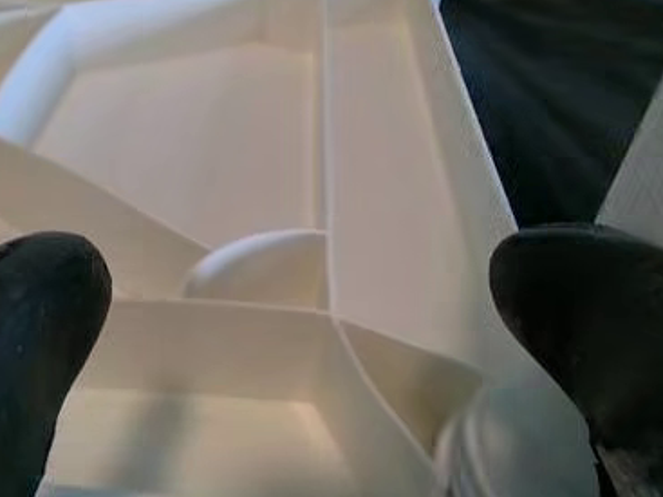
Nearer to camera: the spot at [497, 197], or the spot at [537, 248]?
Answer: spot at [537, 248]
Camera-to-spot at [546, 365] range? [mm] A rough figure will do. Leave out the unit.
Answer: 97
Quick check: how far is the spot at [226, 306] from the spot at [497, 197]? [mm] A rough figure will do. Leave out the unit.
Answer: 79
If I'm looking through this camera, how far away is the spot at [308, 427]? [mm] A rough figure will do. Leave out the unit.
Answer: 156
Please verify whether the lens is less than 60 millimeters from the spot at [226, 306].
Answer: No.
